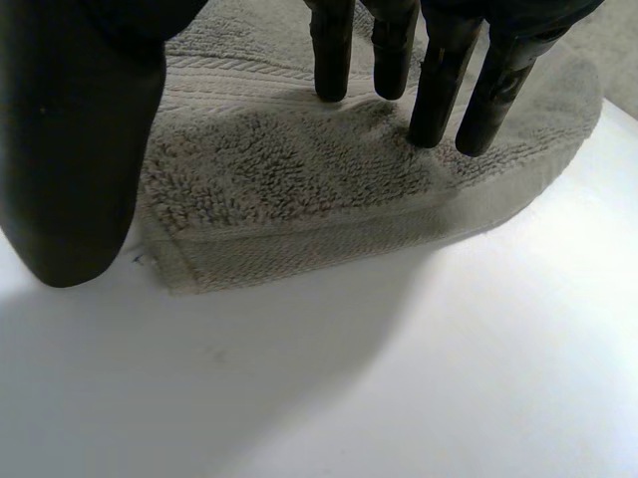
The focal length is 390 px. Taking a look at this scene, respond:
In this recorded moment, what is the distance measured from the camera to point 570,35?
596 millimetres

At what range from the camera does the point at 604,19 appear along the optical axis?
56.6 cm

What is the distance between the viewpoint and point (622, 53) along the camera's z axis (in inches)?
22.34
